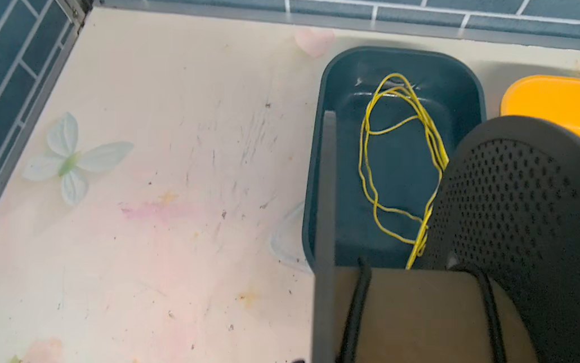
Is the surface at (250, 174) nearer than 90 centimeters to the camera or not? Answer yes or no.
yes

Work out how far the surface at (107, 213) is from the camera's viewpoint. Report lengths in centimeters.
approx. 42.3 centimeters

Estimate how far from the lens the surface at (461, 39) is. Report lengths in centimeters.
approx. 47.4 centimeters

